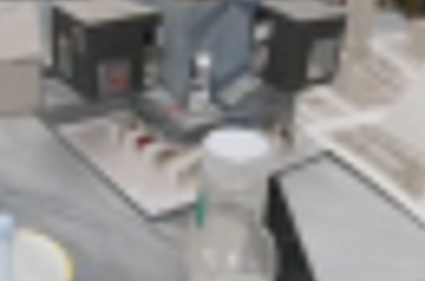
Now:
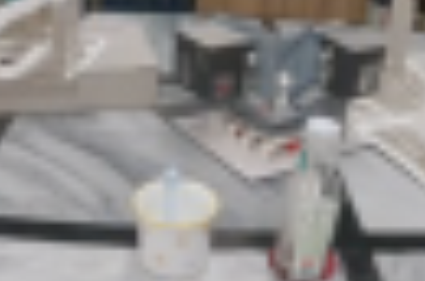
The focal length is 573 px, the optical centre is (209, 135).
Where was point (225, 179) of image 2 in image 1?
[118, 213]
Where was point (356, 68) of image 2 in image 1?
[304, 46]
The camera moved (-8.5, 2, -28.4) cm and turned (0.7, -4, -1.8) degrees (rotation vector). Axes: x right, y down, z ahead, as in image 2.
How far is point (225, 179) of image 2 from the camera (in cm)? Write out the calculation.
Match in image 1: (118, 213)
Lens distortion: small
Without the rotation = (118, 213) rotated by (-0.7, 4, 1.8) degrees = (156, 217)
Parallax in x = 156 - 225 = -69 px
Pixels from centre = 156 - 209 = -53 px
Depth = (focal length * move right - pixels from centre * move ahead) / parallax = (573 * (-8.5) - (-53) * (-28.4)) / (-69) = (-4870.5 - 1505.2) / (-69) = -6375.7 / (-69) = 92.4 cm
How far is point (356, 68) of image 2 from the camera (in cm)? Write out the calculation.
Match in image 1: (304, 46)
Lens distortion: small
Without the rotation = (304, 46) rotated by (-0.7, 4, 1.8) degrees = (348, 56)
Parallax in y = 56 - 68 = -12 px
Pixels from centre = 56 - 135 = -79 px
Depth = (focal length * move down - pixels from centre * move ahead) / parallax = (573 * 2 - (-79) * (-28.4)) / (-12) = (1146 - 2243.6) / (-12) = -1097.6 / (-12) = 91.5 cm
